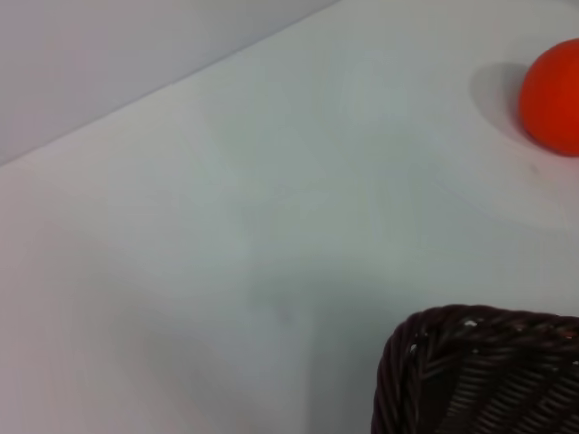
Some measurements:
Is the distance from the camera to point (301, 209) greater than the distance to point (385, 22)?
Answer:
no
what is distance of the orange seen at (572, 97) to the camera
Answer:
42 cm.
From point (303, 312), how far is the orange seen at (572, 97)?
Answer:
Somewhere around 24 cm.
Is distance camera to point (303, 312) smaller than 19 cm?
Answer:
no
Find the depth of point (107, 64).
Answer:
Its depth is about 41 cm.
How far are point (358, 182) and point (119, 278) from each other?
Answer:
Roughly 17 cm in a straight line.
